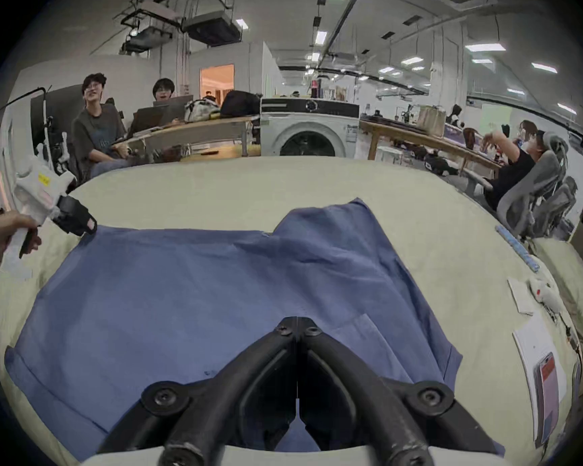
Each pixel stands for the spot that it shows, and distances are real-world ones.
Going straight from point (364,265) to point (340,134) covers 102.8 centimetres.
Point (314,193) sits 45.5 centimetres from the camera.
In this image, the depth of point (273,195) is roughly 44.0 centimetres.
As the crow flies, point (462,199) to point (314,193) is 61.8 centimetres.
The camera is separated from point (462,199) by 54.1 centimetres.
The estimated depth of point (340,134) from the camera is 101.2 centimetres.
